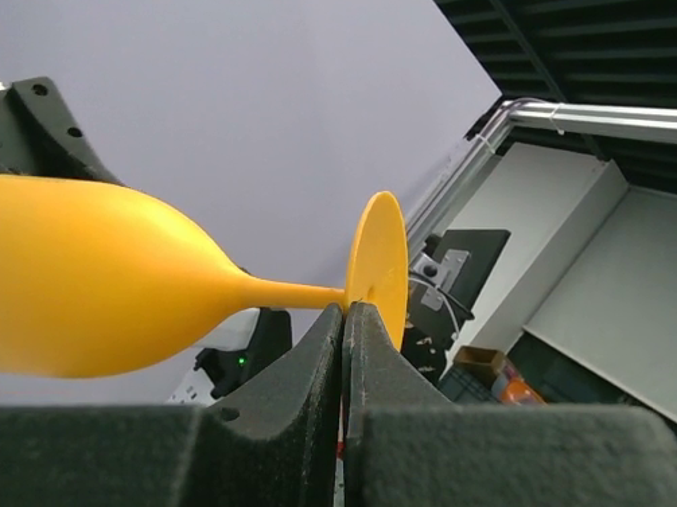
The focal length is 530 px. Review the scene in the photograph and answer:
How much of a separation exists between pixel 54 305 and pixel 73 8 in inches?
25.94

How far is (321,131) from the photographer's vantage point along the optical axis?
3.090ft

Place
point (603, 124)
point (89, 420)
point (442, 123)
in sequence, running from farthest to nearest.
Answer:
point (442, 123) → point (603, 124) → point (89, 420)

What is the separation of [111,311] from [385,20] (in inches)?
35.63

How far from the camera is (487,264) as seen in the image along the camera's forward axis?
103.4 centimetres

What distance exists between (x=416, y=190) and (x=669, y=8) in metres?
3.311

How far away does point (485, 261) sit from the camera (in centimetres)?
105.6

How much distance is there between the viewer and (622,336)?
14.929ft

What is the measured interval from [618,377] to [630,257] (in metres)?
1.179

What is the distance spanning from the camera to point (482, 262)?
3.491ft

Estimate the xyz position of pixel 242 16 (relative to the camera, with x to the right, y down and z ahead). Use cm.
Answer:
(-14.5, -36.2, 80.8)

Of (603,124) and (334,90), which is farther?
(603,124)

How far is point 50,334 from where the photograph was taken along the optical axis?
0.612ft

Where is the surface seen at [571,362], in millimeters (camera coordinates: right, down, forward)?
(2240, 1047, 4934)

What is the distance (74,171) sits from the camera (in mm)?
282

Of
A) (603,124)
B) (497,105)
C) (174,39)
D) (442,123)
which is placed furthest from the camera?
(497,105)

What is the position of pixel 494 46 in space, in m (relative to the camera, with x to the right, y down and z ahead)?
(1.506, -1.998, 4.958)

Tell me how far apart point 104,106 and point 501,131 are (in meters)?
0.871

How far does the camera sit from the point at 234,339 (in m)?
0.510

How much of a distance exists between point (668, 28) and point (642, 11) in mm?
214

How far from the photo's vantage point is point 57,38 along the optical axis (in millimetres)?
696

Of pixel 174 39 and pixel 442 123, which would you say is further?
pixel 442 123

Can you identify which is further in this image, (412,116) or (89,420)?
(412,116)
